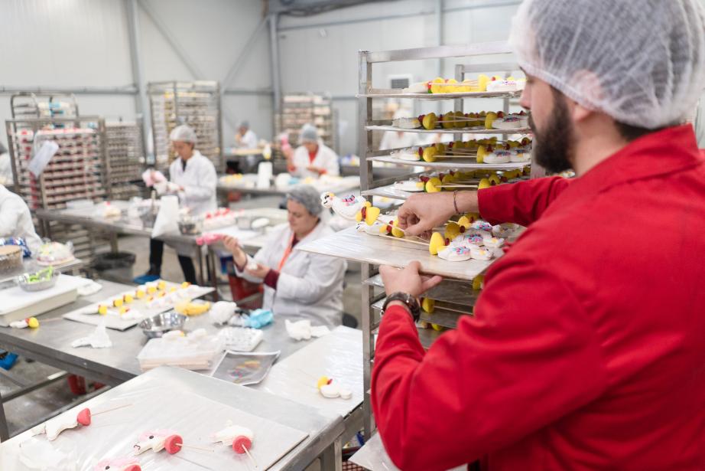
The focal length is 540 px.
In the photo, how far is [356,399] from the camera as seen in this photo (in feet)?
7.06

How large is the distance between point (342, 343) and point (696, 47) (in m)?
2.04

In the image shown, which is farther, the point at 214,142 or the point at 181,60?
the point at 181,60

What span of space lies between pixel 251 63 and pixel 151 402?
12.4 m

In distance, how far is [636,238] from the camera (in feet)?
2.72

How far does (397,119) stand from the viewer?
6.63 feet

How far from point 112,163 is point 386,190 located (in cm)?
633

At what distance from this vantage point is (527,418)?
0.85 metres

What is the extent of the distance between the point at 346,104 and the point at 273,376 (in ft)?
35.9

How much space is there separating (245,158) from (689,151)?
10.0 metres

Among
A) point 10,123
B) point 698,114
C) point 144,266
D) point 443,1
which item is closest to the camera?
point 698,114

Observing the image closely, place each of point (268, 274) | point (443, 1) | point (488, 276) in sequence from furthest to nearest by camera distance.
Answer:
point (443, 1), point (268, 274), point (488, 276)

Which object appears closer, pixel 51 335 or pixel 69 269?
pixel 51 335

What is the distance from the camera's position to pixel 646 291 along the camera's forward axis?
823 mm

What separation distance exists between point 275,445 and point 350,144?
11923mm

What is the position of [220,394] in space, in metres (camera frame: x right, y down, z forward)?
(-0.43, 0.51, 1.75)

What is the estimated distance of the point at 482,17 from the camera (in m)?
10.6

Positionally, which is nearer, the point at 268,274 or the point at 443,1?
the point at 268,274

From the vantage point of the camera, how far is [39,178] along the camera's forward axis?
17.8 ft

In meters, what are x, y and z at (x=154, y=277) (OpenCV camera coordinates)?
(-1.95, 0.41, 5.32)

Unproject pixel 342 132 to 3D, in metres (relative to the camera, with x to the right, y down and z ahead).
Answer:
(-0.22, -2.25, 11.77)

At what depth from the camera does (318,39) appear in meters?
12.8

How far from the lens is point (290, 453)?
4.81ft
